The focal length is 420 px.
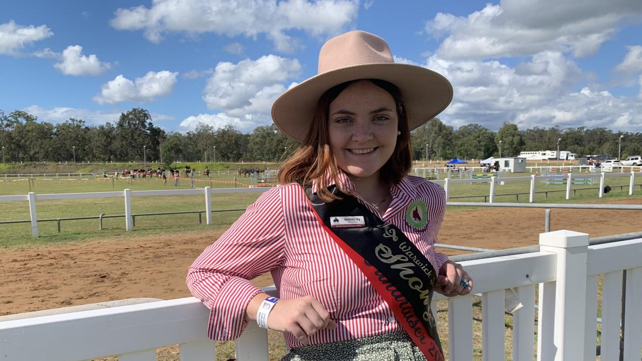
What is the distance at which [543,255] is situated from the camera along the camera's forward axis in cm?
168

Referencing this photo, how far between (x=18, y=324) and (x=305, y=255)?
684mm

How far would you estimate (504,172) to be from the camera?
36.7 meters

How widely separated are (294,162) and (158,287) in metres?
5.00

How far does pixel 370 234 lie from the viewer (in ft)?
3.75

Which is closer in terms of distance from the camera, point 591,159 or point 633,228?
point 633,228

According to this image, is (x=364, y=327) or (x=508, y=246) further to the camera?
(x=508, y=246)

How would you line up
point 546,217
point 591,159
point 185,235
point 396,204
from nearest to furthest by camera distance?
point 396,204 → point 546,217 → point 185,235 → point 591,159

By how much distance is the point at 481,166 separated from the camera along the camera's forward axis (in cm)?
5178

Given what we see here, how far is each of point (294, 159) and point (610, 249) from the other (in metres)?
1.46

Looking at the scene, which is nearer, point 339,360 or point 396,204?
point 339,360

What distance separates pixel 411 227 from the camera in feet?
4.15

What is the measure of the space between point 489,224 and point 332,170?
1060 cm

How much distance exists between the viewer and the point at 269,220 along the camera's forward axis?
111 centimetres

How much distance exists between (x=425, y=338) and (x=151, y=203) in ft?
55.4

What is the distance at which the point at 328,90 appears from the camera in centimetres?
132

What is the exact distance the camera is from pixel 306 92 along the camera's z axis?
1.33m

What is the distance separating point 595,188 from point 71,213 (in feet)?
75.0

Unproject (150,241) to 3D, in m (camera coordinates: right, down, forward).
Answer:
(-3.63, 1.30, 8.81)

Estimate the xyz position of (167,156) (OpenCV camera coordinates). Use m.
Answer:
(-22.65, -3.48, 61.16)

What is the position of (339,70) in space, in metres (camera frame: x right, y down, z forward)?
(0.05, -0.31, 1.19)

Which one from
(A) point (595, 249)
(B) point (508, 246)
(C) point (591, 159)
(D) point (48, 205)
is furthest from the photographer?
(C) point (591, 159)

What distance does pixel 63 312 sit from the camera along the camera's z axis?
109 centimetres
